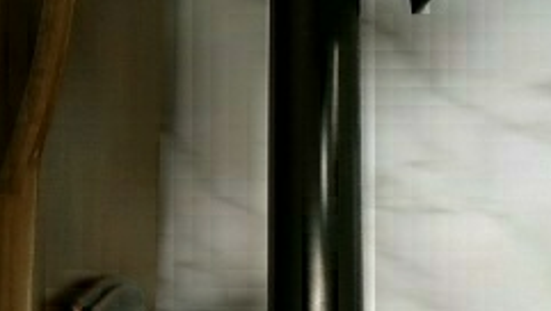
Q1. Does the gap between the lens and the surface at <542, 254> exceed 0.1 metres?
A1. yep

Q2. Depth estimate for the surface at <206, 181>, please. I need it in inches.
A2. 9.3 inches

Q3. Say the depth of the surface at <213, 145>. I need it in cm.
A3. 23.8 centimetres

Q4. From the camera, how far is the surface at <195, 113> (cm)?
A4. 24.0 centimetres

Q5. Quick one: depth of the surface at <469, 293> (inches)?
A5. 9.2 inches

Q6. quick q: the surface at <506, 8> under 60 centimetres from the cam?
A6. yep

